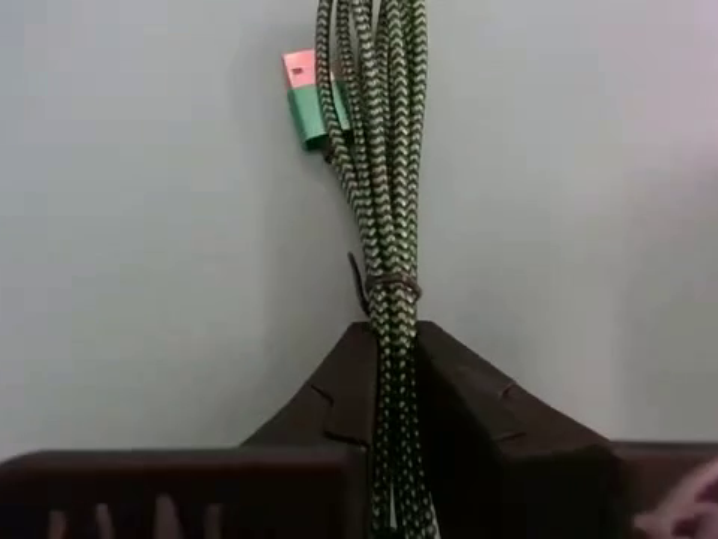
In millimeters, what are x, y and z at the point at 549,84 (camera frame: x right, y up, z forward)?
(54, 52, 136)

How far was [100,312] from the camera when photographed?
0.113 m

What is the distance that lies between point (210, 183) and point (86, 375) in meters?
0.053

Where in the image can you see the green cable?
(382, 195)

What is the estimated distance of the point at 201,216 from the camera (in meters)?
0.119

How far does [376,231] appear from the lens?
104mm

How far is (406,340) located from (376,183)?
3.4 cm

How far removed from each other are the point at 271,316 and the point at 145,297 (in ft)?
0.098

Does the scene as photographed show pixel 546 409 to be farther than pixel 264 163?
No

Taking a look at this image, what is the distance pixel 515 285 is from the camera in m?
0.121

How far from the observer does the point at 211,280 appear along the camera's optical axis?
11.6 cm

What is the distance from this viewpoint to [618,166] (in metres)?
0.131

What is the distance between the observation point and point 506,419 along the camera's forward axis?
0.064 m

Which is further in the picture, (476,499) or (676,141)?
(676,141)

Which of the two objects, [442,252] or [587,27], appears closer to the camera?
[442,252]

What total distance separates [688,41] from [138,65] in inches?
6.17

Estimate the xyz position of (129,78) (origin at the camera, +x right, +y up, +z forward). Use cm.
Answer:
(-6.0, 5.0, 12.6)

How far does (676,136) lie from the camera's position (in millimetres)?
133
